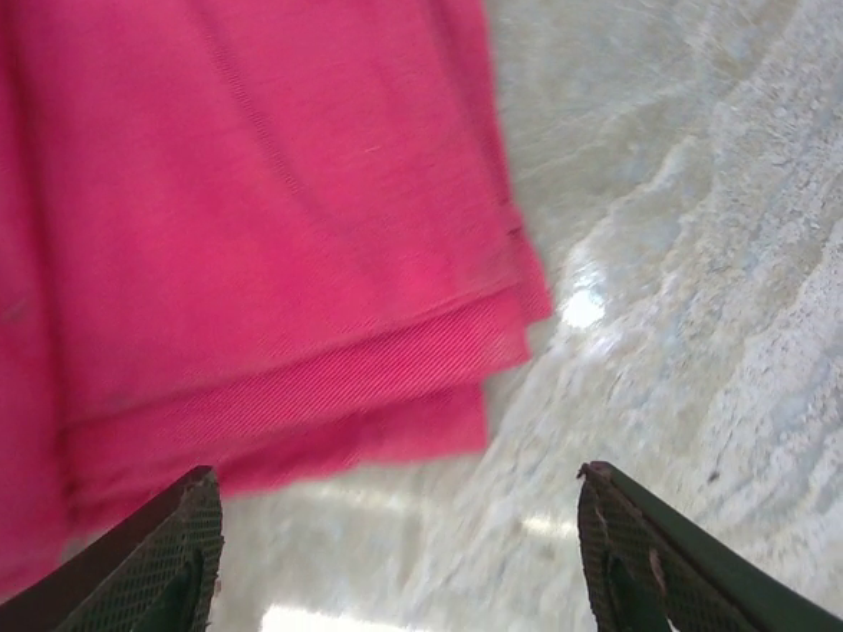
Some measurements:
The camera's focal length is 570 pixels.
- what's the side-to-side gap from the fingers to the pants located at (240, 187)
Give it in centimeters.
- The sideways correction needed to align the end effector with the pants located at (240, 187) is 5.8 centimeters to the left.
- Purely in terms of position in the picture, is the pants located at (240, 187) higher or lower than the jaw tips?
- The pants located at (240, 187) is higher in the picture.
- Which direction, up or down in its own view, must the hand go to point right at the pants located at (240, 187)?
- From the wrist cam's viewpoint, getting the tool on the pants located at (240, 187) means going up.
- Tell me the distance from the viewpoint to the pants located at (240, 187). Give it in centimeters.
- The distance between the camera and the pants located at (240, 187) comes out to 20.9 centimeters.
